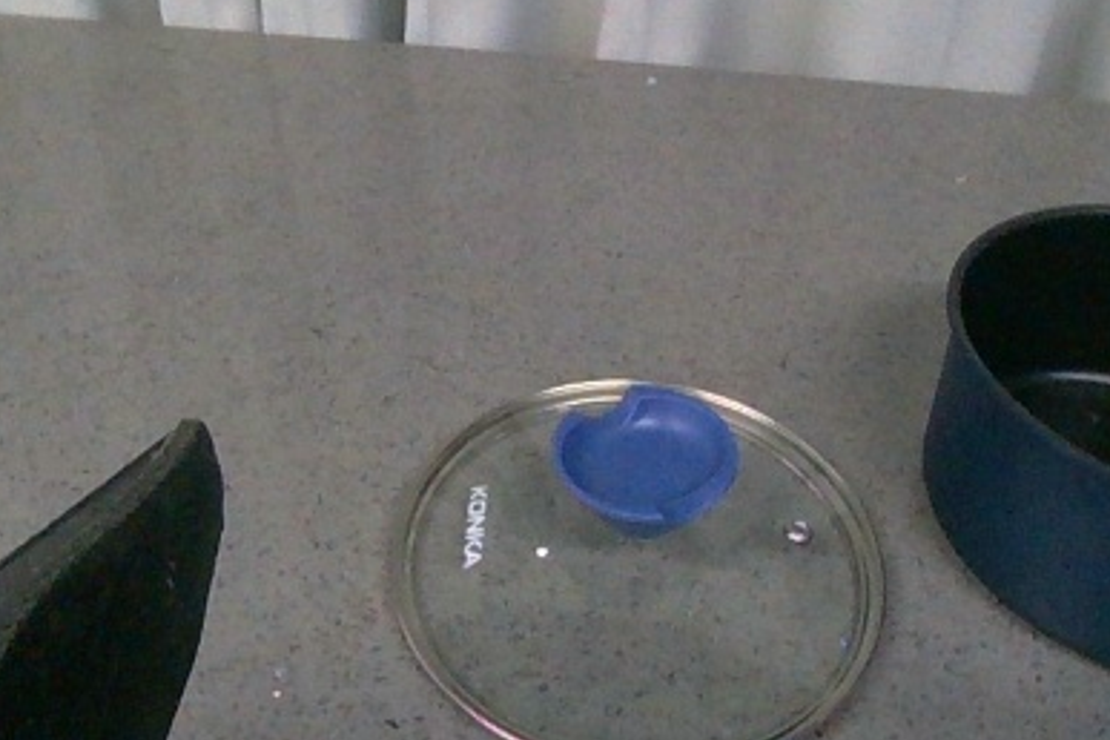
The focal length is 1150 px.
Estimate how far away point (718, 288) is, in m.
0.543
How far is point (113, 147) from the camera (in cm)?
65.6
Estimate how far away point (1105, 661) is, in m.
0.365
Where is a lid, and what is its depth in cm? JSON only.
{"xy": [663, 612], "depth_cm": 38.2}
